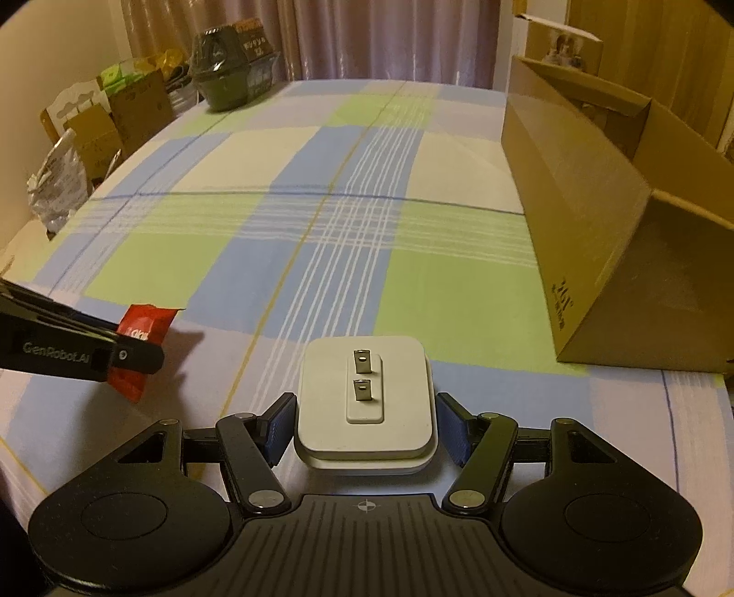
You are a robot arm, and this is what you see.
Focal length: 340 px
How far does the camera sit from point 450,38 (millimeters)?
Approximately 1033 mm.
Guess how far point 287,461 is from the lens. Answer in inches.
It's 6.7 in away.
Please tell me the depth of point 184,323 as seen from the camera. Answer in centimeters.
That's 23.2 cm.
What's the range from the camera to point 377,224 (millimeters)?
Depth: 290 mm.
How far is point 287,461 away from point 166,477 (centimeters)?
Looks like 12.1 cm.
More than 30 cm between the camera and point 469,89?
yes
